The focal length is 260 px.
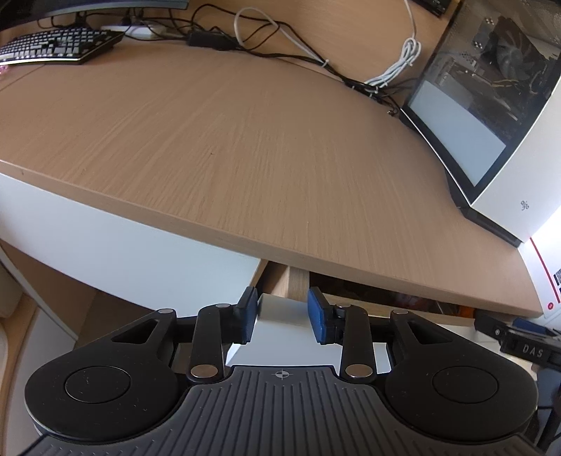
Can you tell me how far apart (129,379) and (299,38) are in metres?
0.640

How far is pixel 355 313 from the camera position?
9.8 centimetres

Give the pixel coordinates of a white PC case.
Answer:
[491, 116]

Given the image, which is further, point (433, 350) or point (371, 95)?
point (371, 95)

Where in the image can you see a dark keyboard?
[56,46]

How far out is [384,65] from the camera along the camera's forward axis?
1.585ft

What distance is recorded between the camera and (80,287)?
2.184 ft

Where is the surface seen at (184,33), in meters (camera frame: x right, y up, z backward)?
(-0.209, 0.443, -0.424)

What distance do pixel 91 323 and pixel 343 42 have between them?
3.715 feet

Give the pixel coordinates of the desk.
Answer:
(245, 147)

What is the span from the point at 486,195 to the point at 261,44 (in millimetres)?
539

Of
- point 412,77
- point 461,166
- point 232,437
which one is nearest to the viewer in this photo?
point 232,437

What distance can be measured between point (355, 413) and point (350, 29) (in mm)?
646

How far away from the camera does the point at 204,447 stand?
1.41 inches

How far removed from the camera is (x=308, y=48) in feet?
1.590

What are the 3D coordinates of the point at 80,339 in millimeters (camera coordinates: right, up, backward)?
(-694, -367, -660)

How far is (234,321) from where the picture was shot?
101 millimetres

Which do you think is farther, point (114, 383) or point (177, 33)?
point (177, 33)

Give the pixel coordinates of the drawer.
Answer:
[280, 315]

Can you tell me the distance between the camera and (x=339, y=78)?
526 millimetres

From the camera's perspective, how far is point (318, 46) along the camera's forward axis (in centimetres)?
47.9
